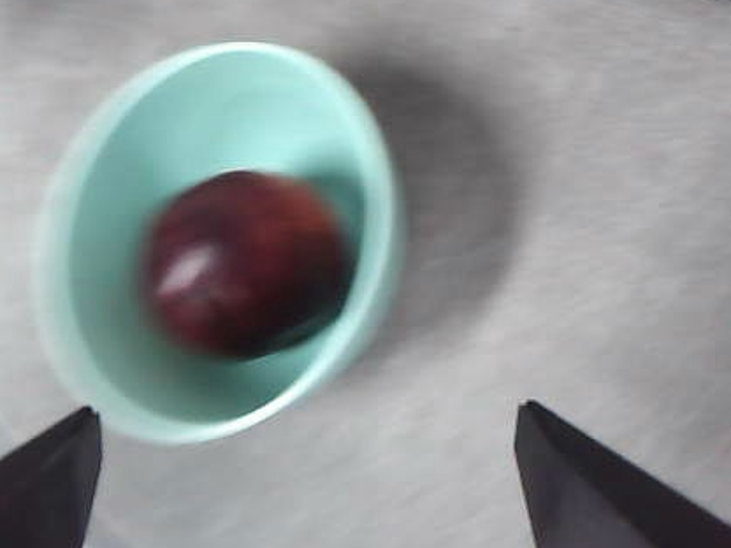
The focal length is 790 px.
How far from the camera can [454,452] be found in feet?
0.824

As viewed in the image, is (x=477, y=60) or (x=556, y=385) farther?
(x=477, y=60)

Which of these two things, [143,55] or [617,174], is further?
[143,55]

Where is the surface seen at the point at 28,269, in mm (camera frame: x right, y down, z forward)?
(-146, -2, 336)

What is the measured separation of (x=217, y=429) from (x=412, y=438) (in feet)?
0.222

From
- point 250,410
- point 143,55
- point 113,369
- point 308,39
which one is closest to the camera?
point 250,410

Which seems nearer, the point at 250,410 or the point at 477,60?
the point at 250,410

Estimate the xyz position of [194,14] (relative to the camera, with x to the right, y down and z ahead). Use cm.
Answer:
(-7.2, -10.9, 32.4)

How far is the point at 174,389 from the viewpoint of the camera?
254mm

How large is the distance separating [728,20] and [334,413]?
0.172 m

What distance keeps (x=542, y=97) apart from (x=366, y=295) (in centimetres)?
9.5

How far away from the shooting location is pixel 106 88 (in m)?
0.336

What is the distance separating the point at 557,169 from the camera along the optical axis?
0.253 m

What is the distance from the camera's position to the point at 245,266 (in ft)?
0.753

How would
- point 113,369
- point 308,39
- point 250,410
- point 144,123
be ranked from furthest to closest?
point 308,39, point 144,123, point 113,369, point 250,410

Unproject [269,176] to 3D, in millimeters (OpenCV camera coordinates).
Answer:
(-30, -31, 248)

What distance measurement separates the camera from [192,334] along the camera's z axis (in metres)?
0.236

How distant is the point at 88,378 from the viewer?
245 millimetres

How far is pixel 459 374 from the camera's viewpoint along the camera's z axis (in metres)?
0.254

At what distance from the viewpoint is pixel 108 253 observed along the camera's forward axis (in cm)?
27.6

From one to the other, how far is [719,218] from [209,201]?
147 mm

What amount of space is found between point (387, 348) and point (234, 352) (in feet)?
0.175

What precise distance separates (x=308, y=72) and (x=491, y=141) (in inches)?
2.60
